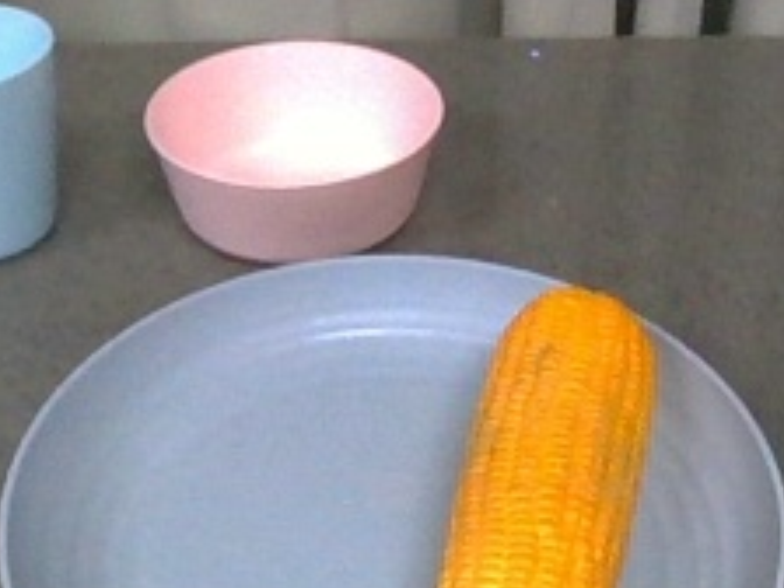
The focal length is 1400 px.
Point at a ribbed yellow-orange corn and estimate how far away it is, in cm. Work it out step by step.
Pixel: (561, 425)
Endpoints: (455, 496), (625, 539)
Span in pixels = √((625 − 455)² + (539 − 496)²) = 175 px
True span ≈ 4.7 cm
Depth = focal length × true span ÷ span in pixels = 1400 × 4.7 ÷ 175 = 37.6 cm
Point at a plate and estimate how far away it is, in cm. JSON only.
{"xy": [225, 495], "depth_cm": 43.4}
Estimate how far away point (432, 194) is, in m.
0.593
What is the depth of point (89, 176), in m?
0.609
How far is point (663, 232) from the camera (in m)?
0.568
